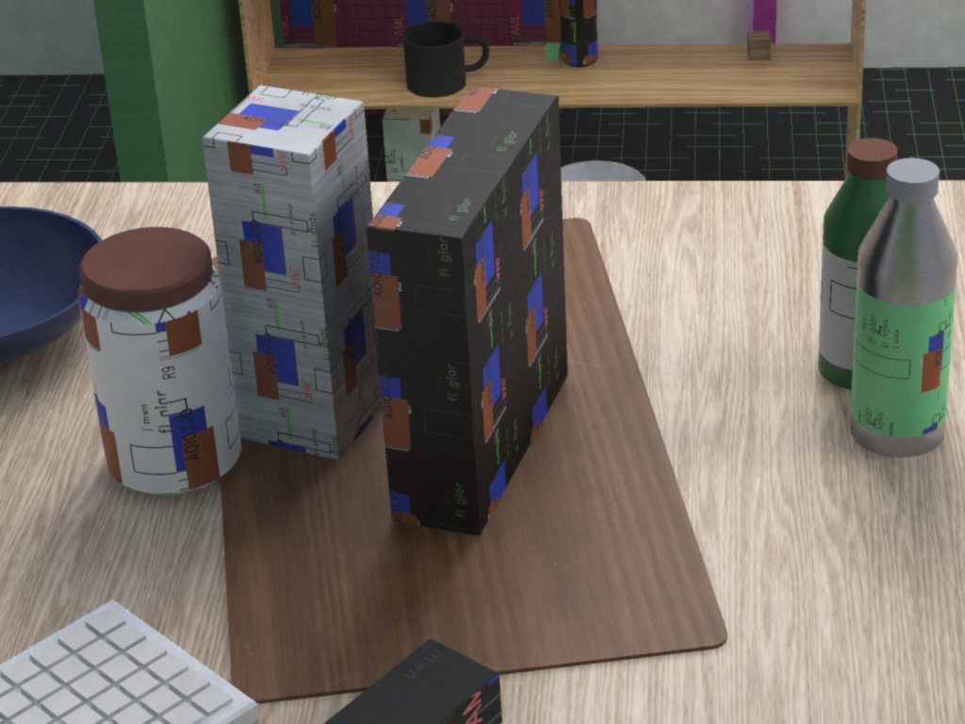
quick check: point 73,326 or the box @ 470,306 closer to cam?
the box @ 470,306
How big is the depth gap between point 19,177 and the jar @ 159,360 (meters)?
2.32 m
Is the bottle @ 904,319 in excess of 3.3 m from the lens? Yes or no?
no
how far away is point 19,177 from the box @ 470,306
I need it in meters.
2.51 m
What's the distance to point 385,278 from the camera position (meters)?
1.29 m
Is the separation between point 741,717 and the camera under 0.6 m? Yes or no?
no
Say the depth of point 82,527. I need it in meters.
1.40 m
